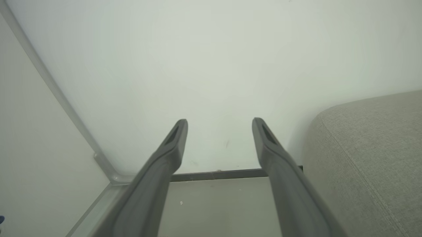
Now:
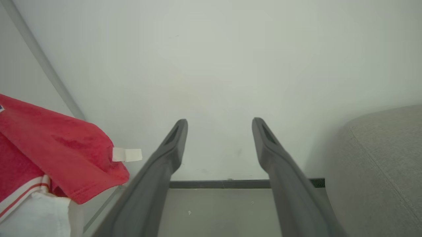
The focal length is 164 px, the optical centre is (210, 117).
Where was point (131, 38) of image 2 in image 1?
[124, 38]
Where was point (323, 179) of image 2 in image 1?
[302, 166]
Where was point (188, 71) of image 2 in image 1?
[179, 70]
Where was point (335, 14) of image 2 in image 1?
[307, 20]
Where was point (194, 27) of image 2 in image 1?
[185, 29]
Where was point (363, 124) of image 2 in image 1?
[331, 114]
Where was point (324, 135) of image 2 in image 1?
[301, 126]
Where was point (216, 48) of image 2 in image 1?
[205, 48]
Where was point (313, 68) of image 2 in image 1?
[290, 67]
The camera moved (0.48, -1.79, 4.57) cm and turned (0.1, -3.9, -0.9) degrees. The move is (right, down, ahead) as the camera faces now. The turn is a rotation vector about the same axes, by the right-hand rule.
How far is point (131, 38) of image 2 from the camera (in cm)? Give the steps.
Same point in image 1: (124, 38)
Lens distortion: small
Corrected for the turn = (124, 38) rotated by (-0.1, 3.9, 0.9) degrees = (139, 40)
Shift in x = 139 − 131 = 8 px, too small to triangulate
Depth by eye ≈ 46.8 cm
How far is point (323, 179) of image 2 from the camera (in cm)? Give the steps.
Same point in image 1: (302, 166)
Lens distortion: small
Corrected for the turn = (302, 166) rotated by (-0.1, 3.9, 0.9) degrees = (317, 170)
Shift in y = 170 − 179 = -9 px, too small to triangulate
Depth by eye ≈ 56.5 cm
